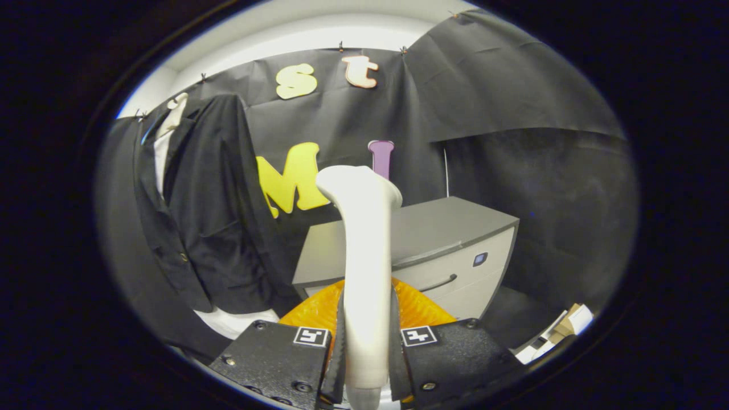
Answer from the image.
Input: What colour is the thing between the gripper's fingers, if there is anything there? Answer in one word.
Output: White
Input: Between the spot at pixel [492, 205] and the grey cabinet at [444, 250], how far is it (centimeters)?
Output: 48.9
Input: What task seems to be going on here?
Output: Handling a long white object
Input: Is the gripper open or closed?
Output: The gripper is closed around an object.
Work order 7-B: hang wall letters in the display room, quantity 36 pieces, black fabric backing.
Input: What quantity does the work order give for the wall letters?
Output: 36 pieces
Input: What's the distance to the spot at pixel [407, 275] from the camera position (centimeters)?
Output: 32.2
